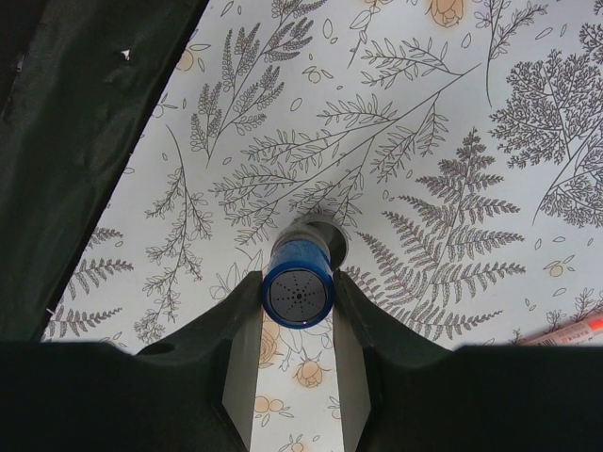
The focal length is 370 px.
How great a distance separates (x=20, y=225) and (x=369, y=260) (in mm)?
201

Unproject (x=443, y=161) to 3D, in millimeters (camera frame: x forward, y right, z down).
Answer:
(201, 77, -37)

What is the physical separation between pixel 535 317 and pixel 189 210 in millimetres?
217

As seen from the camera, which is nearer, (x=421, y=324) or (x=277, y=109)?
(x=277, y=109)

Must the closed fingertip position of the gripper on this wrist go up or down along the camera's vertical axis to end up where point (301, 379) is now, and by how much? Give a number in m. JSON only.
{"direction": "down", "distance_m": 0.074}

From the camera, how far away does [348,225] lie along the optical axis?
0.210 meters

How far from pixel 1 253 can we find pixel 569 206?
32.8cm

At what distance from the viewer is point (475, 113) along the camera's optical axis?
0.195m

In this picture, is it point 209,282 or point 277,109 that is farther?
point 209,282

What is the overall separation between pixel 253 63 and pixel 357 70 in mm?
53

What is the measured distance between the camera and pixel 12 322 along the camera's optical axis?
0.224 meters

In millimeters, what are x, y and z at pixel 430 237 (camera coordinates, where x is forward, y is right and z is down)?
(212, 73, 4)

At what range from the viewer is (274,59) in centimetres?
18.8

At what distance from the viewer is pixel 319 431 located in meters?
0.063

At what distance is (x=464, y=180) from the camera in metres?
0.204

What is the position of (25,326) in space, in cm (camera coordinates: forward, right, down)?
(22.5, -16.9, 5.9)

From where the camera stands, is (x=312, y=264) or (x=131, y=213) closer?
(x=312, y=264)

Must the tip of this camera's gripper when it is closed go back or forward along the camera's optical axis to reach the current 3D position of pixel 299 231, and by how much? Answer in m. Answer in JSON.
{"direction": "forward", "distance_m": 0.033}

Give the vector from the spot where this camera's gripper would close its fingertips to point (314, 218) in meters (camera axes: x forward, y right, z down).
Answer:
(0.059, 0.008, -0.025)

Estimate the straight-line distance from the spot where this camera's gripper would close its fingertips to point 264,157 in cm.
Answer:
7.9

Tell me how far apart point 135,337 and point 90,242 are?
0.064 m

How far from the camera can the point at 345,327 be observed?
0.285ft

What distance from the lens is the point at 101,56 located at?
18.7 centimetres

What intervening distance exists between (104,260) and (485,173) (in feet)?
0.728

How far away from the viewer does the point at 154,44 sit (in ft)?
0.610
